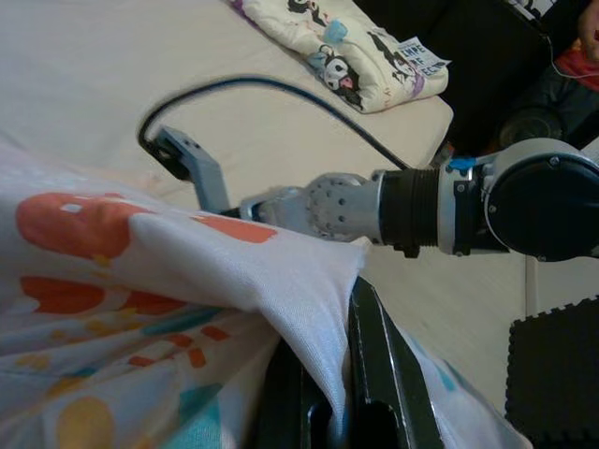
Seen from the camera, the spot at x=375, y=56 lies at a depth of 111.4 cm.
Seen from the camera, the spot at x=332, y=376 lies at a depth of 6.6 cm.
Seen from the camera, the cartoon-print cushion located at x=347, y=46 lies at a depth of 108.3 cm.
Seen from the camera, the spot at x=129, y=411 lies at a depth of 8.3 cm.
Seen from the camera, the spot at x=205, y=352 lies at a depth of 8.3 cm.
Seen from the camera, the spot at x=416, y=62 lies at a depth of 123.4 cm.
